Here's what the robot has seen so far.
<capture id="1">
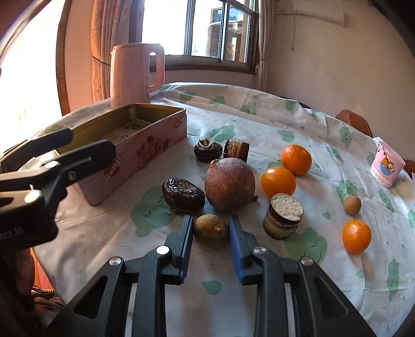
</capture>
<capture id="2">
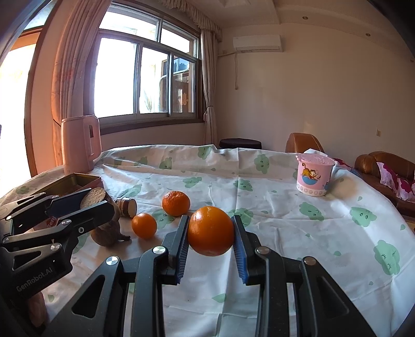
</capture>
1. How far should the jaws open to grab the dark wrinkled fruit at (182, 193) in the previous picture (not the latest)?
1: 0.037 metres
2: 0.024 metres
1
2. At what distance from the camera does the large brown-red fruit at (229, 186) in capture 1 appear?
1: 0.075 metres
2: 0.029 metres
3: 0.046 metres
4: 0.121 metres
4
